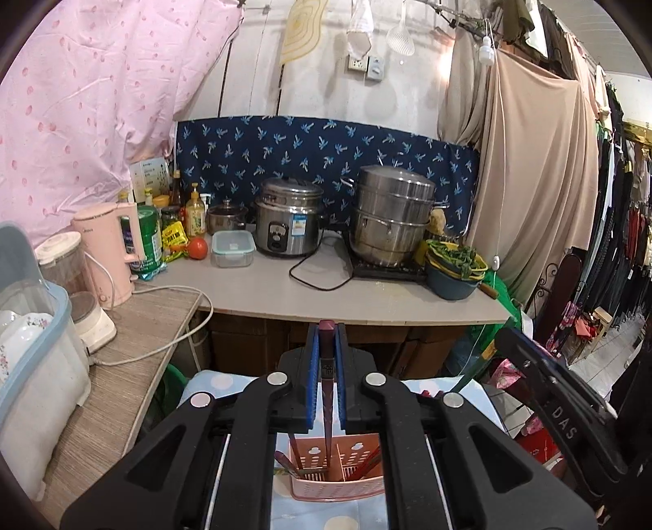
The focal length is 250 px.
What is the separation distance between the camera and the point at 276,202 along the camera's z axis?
2.667 feet

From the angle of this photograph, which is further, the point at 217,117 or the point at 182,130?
the point at 217,117

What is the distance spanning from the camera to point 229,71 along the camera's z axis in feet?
2.820

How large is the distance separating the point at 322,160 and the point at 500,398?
5.930ft

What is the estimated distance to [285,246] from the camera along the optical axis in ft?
2.814

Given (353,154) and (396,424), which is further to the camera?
(353,154)

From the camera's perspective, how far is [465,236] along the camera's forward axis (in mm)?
1073

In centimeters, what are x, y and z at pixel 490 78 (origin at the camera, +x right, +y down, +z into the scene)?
(77.2, -87.9, 74.0)

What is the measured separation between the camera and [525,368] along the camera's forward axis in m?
0.111

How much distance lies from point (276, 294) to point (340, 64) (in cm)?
106.0

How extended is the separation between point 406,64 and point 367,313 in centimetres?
118.4

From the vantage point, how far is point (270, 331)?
807mm

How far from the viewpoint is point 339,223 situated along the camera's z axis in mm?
1189

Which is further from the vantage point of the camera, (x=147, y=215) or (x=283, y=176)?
(x=283, y=176)

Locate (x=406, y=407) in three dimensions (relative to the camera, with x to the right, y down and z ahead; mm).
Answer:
(24, 43, 64)

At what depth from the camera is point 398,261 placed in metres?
0.854

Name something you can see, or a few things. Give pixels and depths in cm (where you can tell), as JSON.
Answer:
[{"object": "stacked steel steamer pot", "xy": [390, 215], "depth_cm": 76.0}, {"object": "pink kettle", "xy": [110, 255]}, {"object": "pale blue dotted table cover", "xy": [221, 381], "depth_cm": 44.6}, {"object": "pink utensil basket", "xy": [338, 489]}, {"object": "dark red chopstick", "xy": [327, 392]}, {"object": "rice cooker", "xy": [290, 222], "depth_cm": 82.4}]

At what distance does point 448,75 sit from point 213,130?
1195 mm
